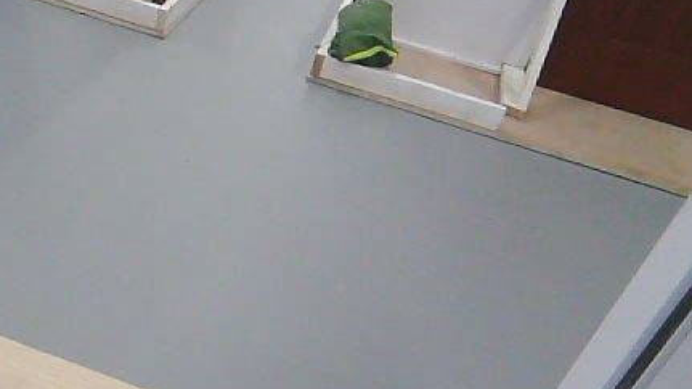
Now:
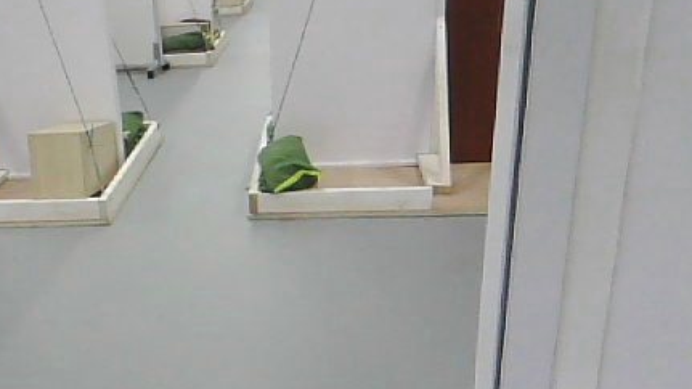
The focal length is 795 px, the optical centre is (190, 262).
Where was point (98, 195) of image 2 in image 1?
[161, 2]
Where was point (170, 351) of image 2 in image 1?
[186, 203]
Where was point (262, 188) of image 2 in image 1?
[332, 52]
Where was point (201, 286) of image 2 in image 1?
[236, 142]
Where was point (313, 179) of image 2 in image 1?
[388, 60]
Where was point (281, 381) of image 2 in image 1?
[285, 272]
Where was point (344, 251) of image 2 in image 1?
[392, 149]
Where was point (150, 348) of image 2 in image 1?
[166, 192]
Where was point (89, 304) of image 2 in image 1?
[118, 124]
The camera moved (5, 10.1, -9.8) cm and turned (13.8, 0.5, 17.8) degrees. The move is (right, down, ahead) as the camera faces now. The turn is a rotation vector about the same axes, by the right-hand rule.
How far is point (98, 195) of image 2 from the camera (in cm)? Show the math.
Same point in image 1: (161, 2)
Lens distortion: small
Without the rotation = (161, 2) rotated by (-13.8, -0.5, -17.8) degrees = (110, 220)
Disparity in y = 220 - 195 = 25 px
Pixels from centre = 220 - 262 = -42 px
Depth = (focal length × move down - pixels from centre × move ahead) / disparity = (795 × 10.1 - (-42) × (-9.8)) / 25 = (8029.5 - 411.6) / 25 = 7617.9 / 25 = 304.7 cm
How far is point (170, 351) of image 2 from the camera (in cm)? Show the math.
Same point in image 1: (186, 203)
Lens distortion: small
Without the rotation = (186, 203) rotated by (-13.8, -0.5, -17.8) degrees = (191, 398)
Disparity in y = 398 - 351 = 47 px
Pixels from centre = 398 - 262 = 136 px
Depth = (focal length × move down - pixels from centre × move ahead) / disparity = (795 × 10.1 - 136 × (-9.8)) / 47 = (8029.5 - (-1332.8)) / 47 = 9362.3 / 47 = 199.2 cm
